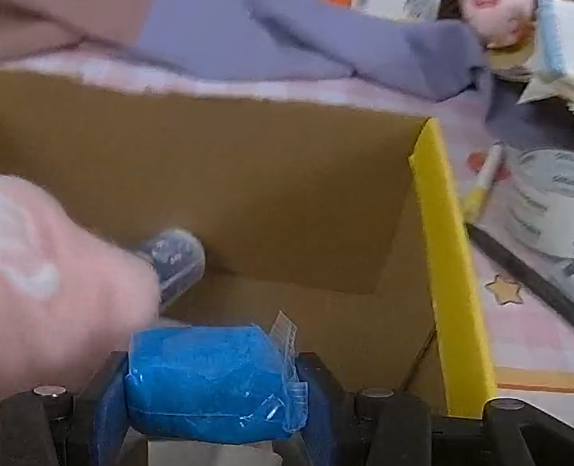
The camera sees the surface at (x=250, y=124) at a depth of 26.6 cm.
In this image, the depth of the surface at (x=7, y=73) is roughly 25.2 cm.
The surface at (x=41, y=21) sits 49.2 cm from the camera.
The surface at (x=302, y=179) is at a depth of 28.3 cm.
